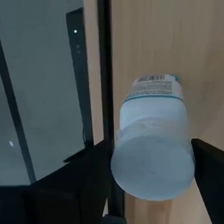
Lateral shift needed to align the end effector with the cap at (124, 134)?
16 millimetres left
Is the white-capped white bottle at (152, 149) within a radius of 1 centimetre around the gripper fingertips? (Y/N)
N
